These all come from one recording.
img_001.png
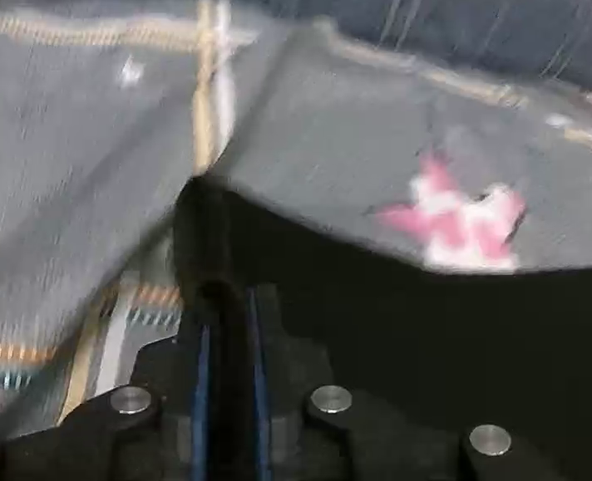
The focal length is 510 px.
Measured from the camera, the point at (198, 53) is 28.9 cm away.
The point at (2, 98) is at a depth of 22.8 cm.
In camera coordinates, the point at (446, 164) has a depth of 29.1 cm.
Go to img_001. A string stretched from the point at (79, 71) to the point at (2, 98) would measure 5.0 cm.
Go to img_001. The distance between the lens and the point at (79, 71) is 26.0 cm.
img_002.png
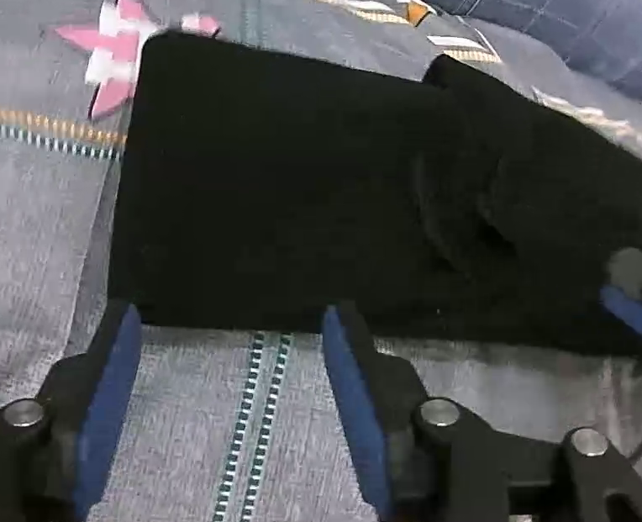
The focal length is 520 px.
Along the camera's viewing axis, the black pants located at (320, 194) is 21.7 cm out.
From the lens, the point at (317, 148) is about 22.2 cm away.
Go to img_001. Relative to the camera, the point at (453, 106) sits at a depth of 32.8 cm.
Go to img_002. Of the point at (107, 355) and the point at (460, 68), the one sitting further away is the point at (460, 68).
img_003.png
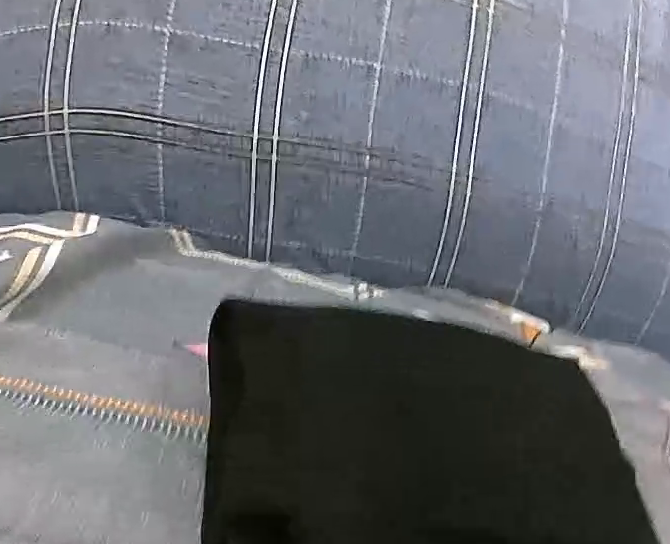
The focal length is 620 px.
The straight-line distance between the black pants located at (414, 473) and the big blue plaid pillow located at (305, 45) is 34.9 cm.
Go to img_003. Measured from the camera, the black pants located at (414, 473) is 20.9 cm away.
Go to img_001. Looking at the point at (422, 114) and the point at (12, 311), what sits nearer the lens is the point at (12, 311).
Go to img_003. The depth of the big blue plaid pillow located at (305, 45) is 45.1 cm.
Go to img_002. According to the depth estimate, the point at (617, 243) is 27.9 cm from the camera.
